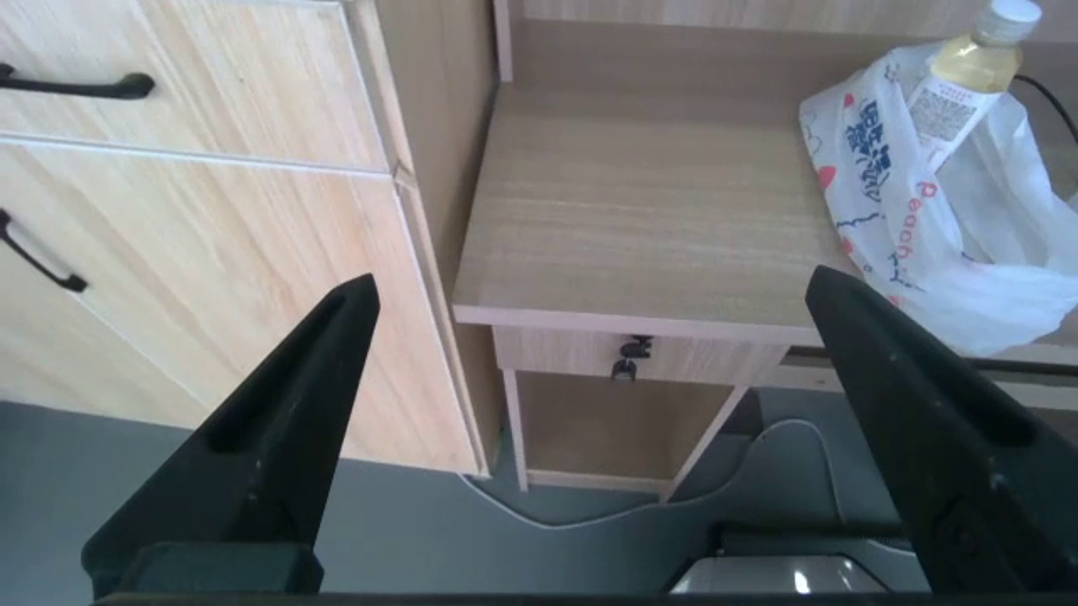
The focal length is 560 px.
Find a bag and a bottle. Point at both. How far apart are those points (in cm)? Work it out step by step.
Bag: at (918, 238), depth: about 43.4 cm
Bottle: at (974, 64), depth: about 46.5 cm
Gap in the image plane: about 16.7 cm
Depth gap = 46.5 - 43.4 = 3.1 cm
Total distance = sqrt(gap in the image plane^2 + depth gap^2) = sqrt(16.7^2 + 3.1^2) = 17.0 cm
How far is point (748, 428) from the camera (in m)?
1.181
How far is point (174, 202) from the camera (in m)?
0.495
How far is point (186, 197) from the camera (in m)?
0.486
